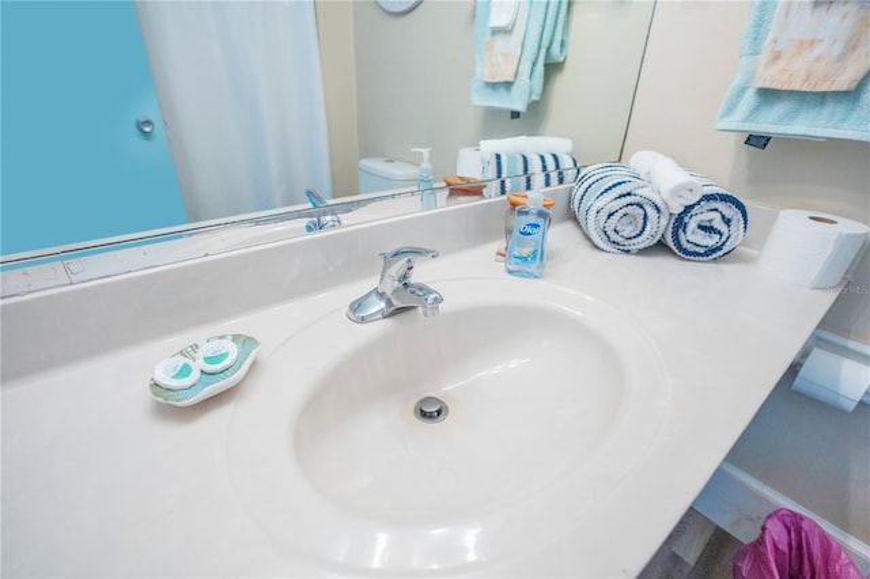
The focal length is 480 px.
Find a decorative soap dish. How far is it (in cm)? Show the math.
Position in the image: (203, 370)
Opposite edges: (151, 393), (258, 344)
Size in pixels = sqrt((258 - 151)^2 + (393 - 344)^2) = 118 px
True size: about 12.5 cm
Distance from the camera = focal length * true size / size in pixels = 480 * 12.5 / 118 = 50.8 cm
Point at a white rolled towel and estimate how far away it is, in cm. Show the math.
Position in the image: (668, 180)
Opposite edges: (634, 154), (696, 201)
Size in pixels = sqrt((696 - 634)^2 + (201 - 154)^2) = 78 px
True size: about 13.1 cm
Distance from the camera = focal length * true size / size in pixels = 480 * 13.1 / 78 = 80.6 cm
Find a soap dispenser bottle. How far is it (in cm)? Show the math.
Position in the image: (529, 238)
Opposite edges: (522, 276), (537, 190)
Size in pixels = sqrt((537 - 522)^2 + (276 - 190)^2) = 87 px
True size: about 13.7 cm
Distance from the camera = focal length * true size / size in pixels = 480 * 13.7 / 87 = 75.6 cm
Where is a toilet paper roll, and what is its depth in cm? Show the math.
Position in the image: (833, 379)
Opposite edges: (799, 371), (869, 388)
Size in pixels = sqrt((869 - 799)^2 + (388 - 371)^2) = 72 px
True size: about 12.4 cm
Distance from the camera = focal length * true size / size in pixels = 480 * 12.4 / 72 = 82.7 cm
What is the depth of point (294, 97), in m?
0.686
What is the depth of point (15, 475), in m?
0.433
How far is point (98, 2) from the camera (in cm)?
51.1
